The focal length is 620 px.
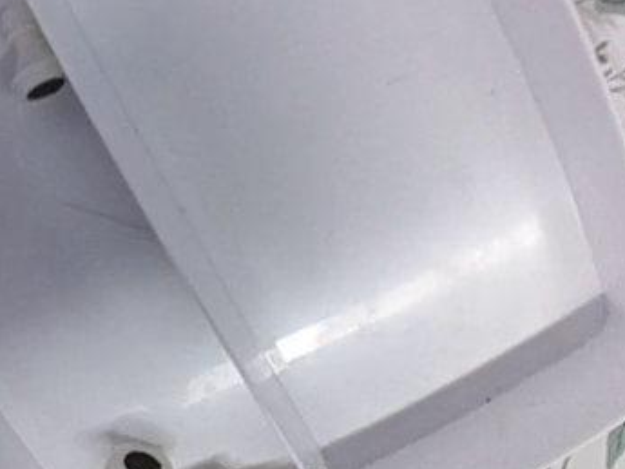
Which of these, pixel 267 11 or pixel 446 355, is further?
pixel 446 355

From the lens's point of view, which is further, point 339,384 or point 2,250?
point 339,384

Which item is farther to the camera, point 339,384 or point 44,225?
point 339,384

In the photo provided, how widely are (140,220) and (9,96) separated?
0.047 meters

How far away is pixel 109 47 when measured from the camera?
143mm

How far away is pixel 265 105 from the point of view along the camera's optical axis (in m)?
0.152

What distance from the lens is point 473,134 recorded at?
16.1 cm

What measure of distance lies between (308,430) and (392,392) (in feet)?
0.087

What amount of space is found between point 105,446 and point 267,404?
0.165 feet

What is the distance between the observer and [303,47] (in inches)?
5.90

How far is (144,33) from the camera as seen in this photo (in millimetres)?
144

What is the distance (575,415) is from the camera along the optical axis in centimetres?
15.7

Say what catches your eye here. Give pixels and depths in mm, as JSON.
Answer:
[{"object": "white tray", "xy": [375, 37], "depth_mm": 152}]

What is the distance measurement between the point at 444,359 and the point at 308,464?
4.9 cm

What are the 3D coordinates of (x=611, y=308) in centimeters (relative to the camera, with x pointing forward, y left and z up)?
(17.8, -9.3, -2.4)

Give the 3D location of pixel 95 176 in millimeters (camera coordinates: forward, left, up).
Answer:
(151, 55, 15)

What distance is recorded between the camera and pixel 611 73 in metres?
0.163

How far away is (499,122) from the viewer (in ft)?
0.530
